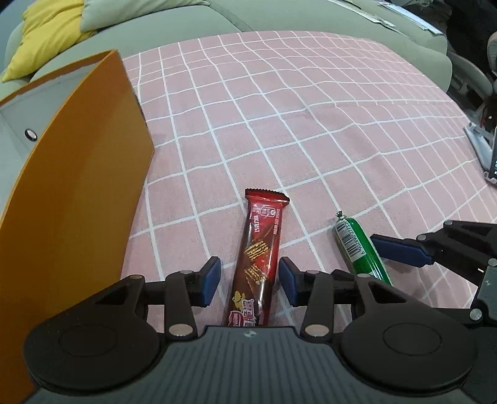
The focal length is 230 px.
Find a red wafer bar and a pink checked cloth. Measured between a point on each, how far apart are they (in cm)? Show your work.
Red wafer bar: at (259, 264), depth ≈ 14.0 cm
Pink checked cloth: at (311, 124), depth ≈ 23.0 cm
Offset in the image plane ≈ 13.6 cm
Depth offset = 23.0 - 14.0 = 9.0 cm
Distance = sqrt(offset in the image plane^2 + depth offset^2) = sqrt(13.6^2 + 9.0^2) = 16.3 cm
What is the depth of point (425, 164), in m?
0.21
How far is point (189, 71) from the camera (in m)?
0.29
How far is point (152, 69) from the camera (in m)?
0.30
